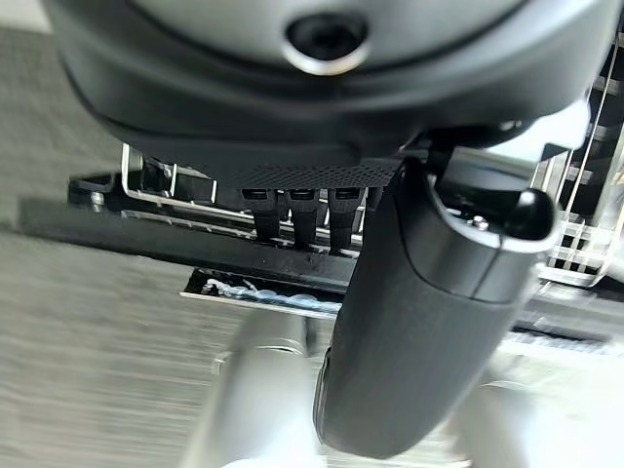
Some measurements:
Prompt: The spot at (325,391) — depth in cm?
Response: Around 10.4 centimetres.

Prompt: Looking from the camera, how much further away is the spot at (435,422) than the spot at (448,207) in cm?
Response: Around 3.0 centimetres.

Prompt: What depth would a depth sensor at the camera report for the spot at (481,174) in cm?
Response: Around 5.8 centimetres.

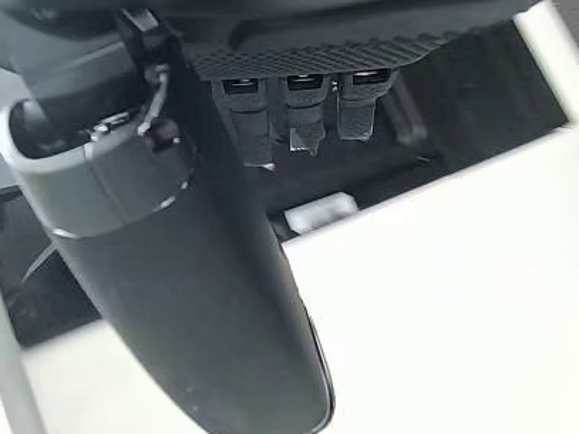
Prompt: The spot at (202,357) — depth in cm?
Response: Around 8.6 centimetres.

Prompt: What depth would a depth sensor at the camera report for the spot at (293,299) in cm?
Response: Around 10.0 centimetres.

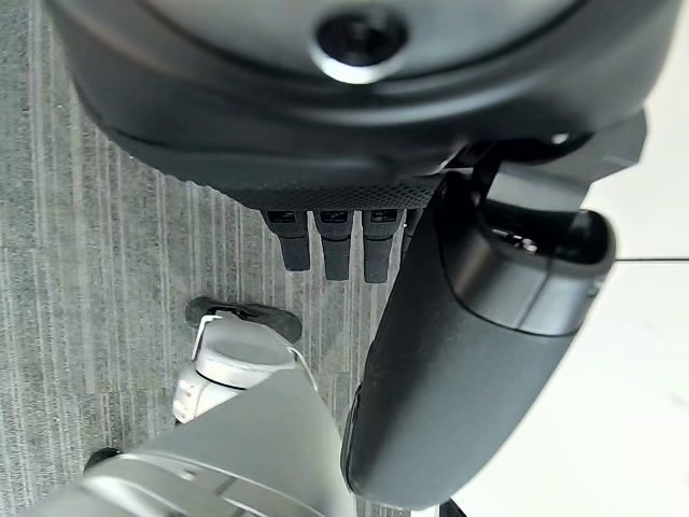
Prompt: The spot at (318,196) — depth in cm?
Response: Around 10.6 centimetres.

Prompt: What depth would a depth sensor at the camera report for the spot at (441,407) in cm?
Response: Around 7.3 centimetres.

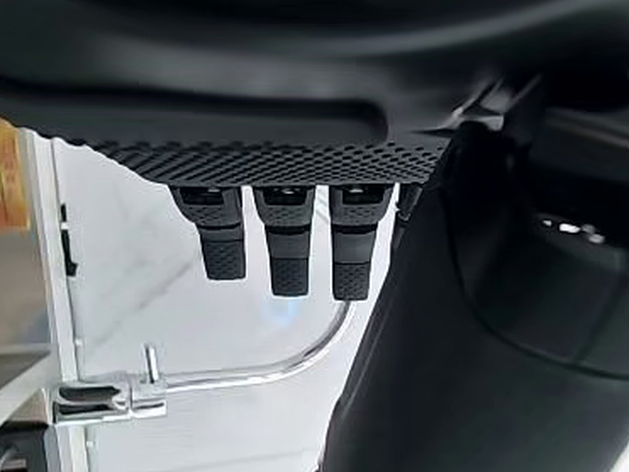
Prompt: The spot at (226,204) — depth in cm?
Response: Around 15.1 centimetres.

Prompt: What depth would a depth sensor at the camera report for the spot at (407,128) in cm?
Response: Around 6.9 centimetres.

